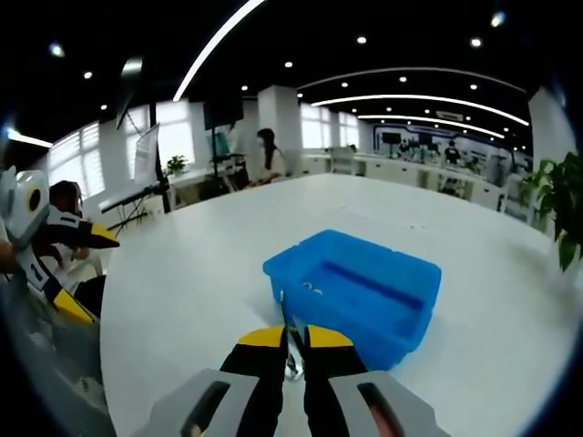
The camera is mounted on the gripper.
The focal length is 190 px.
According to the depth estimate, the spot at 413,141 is 168 inches from the camera.
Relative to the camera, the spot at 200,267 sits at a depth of 11 inches.
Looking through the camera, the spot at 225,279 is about 10 inches away.
